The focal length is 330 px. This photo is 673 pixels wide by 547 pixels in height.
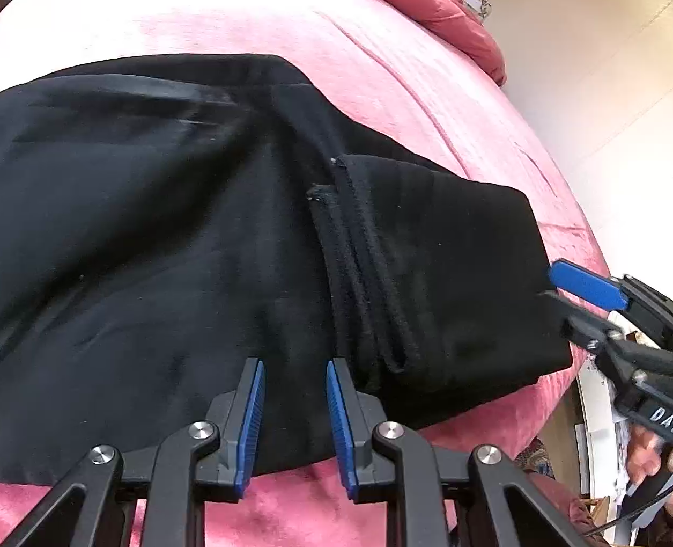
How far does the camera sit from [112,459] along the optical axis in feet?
0.183

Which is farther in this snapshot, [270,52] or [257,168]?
[270,52]

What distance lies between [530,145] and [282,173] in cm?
97.0

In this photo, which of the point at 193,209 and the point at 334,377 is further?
the point at 193,209

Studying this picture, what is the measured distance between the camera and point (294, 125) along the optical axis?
0.198 metres

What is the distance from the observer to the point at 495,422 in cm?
24.3

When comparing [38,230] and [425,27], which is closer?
[38,230]

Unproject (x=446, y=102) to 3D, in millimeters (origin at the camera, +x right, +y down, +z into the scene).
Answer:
(195, -286, 487)

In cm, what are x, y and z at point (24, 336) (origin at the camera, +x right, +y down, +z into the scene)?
(-12.6, 2.6, 8.8)

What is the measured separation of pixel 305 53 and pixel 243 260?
0.275m

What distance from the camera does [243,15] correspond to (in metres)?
0.287

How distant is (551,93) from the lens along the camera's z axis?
1.524 meters

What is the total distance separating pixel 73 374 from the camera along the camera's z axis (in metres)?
0.095

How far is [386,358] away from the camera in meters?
0.157

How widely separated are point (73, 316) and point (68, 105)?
4.90 inches

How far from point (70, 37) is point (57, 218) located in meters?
0.209

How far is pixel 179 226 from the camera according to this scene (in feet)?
0.481

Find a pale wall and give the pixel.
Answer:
(623, 92)
